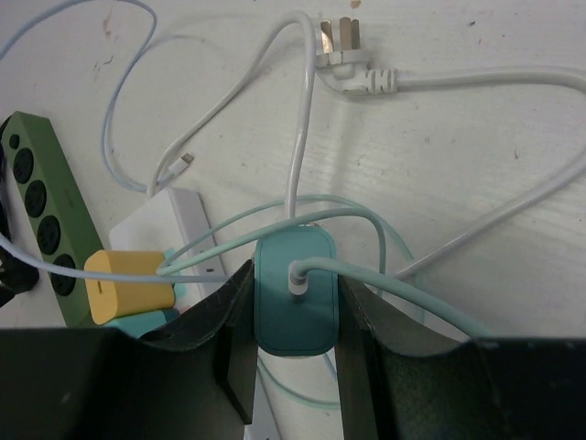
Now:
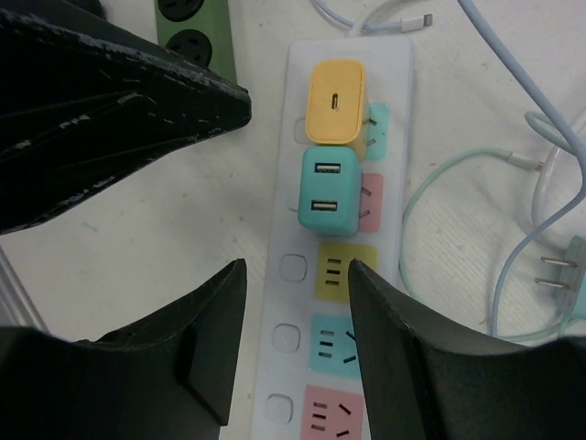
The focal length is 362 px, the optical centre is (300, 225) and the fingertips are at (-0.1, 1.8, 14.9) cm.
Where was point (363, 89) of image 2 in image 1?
[117, 265]
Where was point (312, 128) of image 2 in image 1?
[95, 317]
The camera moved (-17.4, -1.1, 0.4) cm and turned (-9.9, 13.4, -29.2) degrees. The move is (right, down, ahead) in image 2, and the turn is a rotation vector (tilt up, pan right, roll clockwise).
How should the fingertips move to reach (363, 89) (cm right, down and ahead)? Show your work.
Match in image 1: (117, 265)
Lens distortion: small
With the camera's turn undone = (117, 265) rotated by (9.9, -13.4, 29.2) degrees = (14, 70)
Disparity in x = 14 - 363 = -349 px
Pixels from centre = 14 - 300 = -286 px
Depth = (focal length × move right - pixels from centre × move ahead) / disparity = (362 × (-17.4) - (-286) × 0.4) / (-349) = (-6298.8 - (-114.4)) / (-349) = -6184.4 / (-349) = 17.7 cm
Right of the camera = (x - centre x) × depth / focal length = (363 - 300) × 17.7 / 362 = 3.1 cm
Down from the camera = (y - centre y) × depth / focal length = (89 - 225) × 17.7 / 362 = -6.6 cm
Offset = (right, down, depth) - fingertips = (3.1, -6.6, 17.7) - (-0.1, 1.8, 14.9) = (3.2, -8.4, 2.8) cm
If I closed now, would that point be between the fingertips? no
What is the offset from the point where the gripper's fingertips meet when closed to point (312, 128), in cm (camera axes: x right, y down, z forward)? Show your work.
Match in image 1: (95, 317)
Lens distortion: small
With the camera's turn undone = (95, 317) rotated by (9.9, -13.4, 29.2) degrees = (-40, 111)
Disparity in x = -40 - 312 = -352 px
Pixels from centre = -40 - 300 = -340 px
Depth = (focal length × move right - pixels from centre × move ahead) / disparity = (362 × (-17.4) - (-340) × 0.4) / (-352) = (-6298.8 - (-136)) / (-352) = -6162.8 / (-352) = 17.5 cm
Right of the camera = (x - centre x) × depth / focal length = (312 - 300) × 17.5 / 362 = 0.6 cm
Down from the camera = (y - centre y) × depth / focal length = (128 - 225) × 17.5 / 362 = -4.7 cm
Offset = (right, down, depth) - fingertips = (0.6, -4.7, 17.5) - (-0.1, 1.8, 14.9) = (0.7, -6.5, 2.6) cm
If I closed now, would that point be between the fingertips? no
